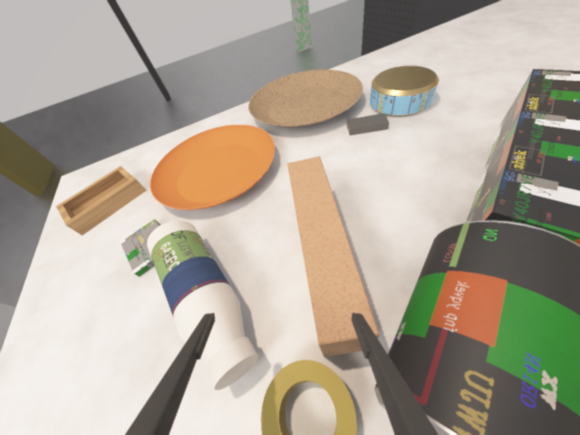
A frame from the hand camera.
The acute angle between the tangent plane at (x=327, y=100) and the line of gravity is 90°.
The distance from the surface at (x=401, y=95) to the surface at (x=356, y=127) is 0.067 m.
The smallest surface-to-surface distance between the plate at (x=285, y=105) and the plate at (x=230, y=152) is 0.011 m.
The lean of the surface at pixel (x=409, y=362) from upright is 35°.
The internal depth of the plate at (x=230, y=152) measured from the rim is 0.018 m.
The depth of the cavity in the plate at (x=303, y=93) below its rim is 0.016 m.
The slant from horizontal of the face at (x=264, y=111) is 25°.
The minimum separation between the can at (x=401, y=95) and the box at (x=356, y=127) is 0.009 m.
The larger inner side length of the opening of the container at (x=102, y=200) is 0.076 m.
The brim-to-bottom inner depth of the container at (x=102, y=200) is 0.014 m.
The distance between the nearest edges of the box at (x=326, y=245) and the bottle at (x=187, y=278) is 0.041 m.
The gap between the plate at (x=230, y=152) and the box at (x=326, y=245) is 0.042 m.
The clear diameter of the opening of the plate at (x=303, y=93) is 0.178 m.
